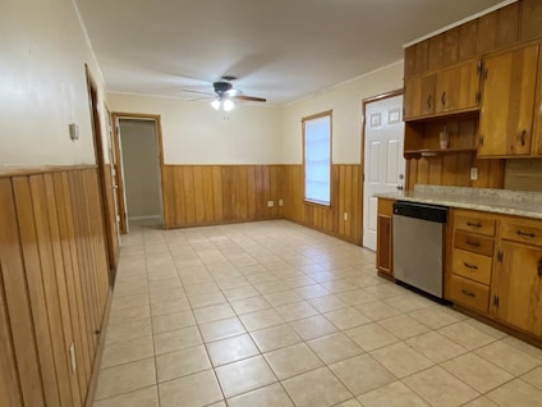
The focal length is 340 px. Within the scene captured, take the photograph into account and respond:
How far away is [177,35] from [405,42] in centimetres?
222

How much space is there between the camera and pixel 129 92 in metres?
6.09

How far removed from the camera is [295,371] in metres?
2.02

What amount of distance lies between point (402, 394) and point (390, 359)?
0.33 metres

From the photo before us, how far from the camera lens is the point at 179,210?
21.7ft

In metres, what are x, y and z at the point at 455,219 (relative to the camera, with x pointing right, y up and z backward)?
(1.54, -0.14, -2.62)

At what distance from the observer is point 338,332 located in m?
2.45

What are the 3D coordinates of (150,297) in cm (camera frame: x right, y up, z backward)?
(-110, -89, -334)

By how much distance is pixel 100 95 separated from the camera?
4463mm

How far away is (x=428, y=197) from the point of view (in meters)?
3.16

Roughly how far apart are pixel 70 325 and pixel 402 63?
158 inches

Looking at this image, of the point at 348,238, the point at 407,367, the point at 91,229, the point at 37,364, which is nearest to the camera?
the point at 37,364

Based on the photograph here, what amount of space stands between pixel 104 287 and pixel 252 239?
9.22ft

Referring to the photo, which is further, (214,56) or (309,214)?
(309,214)

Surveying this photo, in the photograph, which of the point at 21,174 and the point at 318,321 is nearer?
the point at 21,174

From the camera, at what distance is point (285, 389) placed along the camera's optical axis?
1877mm

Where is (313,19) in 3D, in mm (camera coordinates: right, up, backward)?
(384, 1540, -2889)

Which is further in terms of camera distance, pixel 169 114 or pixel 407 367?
pixel 169 114

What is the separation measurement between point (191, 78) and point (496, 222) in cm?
420

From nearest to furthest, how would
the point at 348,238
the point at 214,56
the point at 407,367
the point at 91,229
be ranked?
the point at 407,367 → the point at 91,229 → the point at 214,56 → the point at 348,238

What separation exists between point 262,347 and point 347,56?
318 centimetres

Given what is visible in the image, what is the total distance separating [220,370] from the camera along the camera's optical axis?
2117 millimetres

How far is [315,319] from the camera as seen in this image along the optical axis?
2.67 metres
